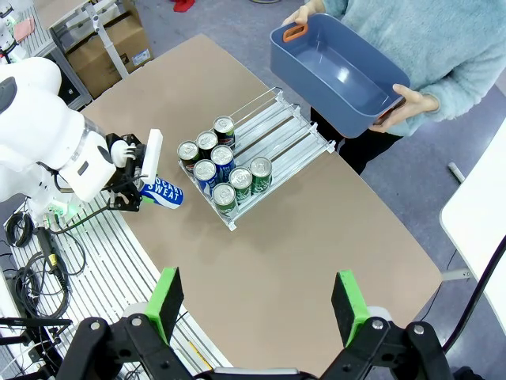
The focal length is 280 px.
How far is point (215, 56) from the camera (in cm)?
92.2
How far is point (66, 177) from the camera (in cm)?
33.3
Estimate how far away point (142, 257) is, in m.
0.841
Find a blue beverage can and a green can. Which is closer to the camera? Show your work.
Blue beverage can: at (162, 193), depth ≈ 54.4 cm
Green can: at (224, 193), depth ≈ 61.7 cm
Comparison: 54.4 < 61.7
Closer: blue beverage can
